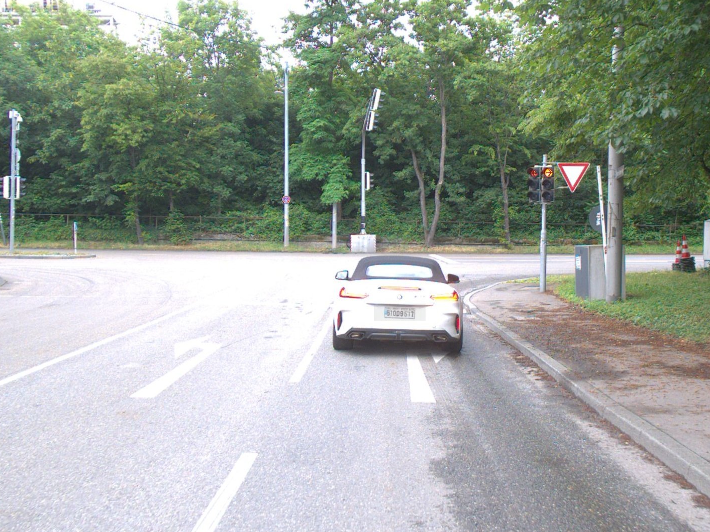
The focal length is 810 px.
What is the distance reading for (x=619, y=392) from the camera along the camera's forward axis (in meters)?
7.72

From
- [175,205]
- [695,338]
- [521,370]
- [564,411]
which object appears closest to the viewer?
[564,411]

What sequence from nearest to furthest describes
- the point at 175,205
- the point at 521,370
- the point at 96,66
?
1. the point at 521,370
2. the point at 96,66
3. the point at 175,205

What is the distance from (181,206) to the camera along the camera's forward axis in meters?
49.3

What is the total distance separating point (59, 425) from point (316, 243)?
4050 cm

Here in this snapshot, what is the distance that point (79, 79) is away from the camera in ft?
162

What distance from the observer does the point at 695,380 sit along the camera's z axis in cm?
835

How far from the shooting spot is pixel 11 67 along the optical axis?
44.9m

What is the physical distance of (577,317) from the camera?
15282 millimetres

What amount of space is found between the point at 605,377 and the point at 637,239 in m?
41.0

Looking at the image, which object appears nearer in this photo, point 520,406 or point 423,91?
point 520,406

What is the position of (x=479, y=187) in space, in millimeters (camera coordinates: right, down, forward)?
(7564, -4506, 48782)

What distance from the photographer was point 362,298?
11.1 metres

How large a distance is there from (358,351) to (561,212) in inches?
1502

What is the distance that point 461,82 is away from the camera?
137 ft

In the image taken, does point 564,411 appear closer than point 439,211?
Yes

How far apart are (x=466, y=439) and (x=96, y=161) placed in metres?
42.9

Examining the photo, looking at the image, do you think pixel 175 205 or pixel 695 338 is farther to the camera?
pixel 175 205

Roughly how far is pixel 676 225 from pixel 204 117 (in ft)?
91.8

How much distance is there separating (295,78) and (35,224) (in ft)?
55.4

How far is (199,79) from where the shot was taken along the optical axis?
47201 mm

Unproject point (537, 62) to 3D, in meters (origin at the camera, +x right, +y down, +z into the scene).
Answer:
(3.63, -3.86, 15.89)

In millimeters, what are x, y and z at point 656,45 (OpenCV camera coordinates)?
(3887, -2707, 10179)
